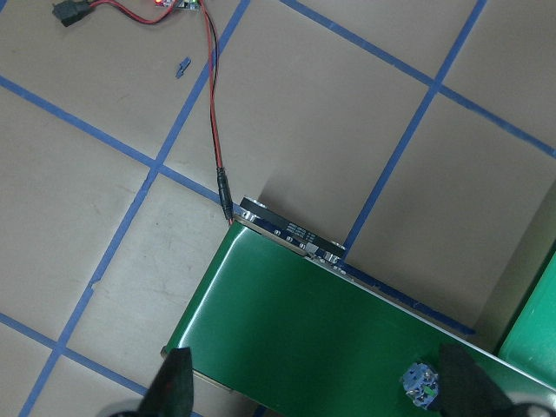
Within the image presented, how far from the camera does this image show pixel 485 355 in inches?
16.19

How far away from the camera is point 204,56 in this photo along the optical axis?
465 mm

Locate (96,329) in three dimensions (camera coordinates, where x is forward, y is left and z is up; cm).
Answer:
(46.8, 21.3, -13.9)

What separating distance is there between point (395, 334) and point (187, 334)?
20.9cm

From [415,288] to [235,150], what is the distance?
0.269 metres

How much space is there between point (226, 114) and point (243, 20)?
0.110 m

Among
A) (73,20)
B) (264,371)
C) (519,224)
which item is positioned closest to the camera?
(264,371)

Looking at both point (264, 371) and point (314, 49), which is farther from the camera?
point (314, 49)

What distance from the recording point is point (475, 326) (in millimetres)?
485

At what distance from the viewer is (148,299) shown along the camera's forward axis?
1.542 feet

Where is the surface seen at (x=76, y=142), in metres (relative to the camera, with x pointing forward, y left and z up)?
(0.461, 0.233, 0.078)

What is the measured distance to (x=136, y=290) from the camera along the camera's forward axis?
1.539 feet

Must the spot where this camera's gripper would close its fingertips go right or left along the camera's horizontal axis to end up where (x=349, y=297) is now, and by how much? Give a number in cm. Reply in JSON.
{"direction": "right", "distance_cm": 5.7}

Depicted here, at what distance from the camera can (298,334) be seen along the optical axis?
1.323ft

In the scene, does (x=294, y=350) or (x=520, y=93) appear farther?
(x=520, y=93)

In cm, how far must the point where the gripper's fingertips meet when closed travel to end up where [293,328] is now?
25.0

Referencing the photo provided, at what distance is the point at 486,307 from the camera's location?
1.592 feet

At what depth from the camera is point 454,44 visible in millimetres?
476

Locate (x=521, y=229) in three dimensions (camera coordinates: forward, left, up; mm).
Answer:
(485, -291, -24)

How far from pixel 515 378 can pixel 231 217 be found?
0.345 meters

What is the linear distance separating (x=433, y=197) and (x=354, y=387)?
0.763 ft

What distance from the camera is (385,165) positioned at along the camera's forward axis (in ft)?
1.564

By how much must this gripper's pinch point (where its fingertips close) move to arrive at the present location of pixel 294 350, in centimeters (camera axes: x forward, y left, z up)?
(24.3, -0.1, -8.3)

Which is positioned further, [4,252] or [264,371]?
[4,252]

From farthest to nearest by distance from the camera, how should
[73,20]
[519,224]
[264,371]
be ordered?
1. [519,224]
2. [73,20]
3. [264,371]

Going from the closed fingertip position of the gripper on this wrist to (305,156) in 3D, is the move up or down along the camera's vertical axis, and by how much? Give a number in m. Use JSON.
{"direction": "up", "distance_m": 0.120}

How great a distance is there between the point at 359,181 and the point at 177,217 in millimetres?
217
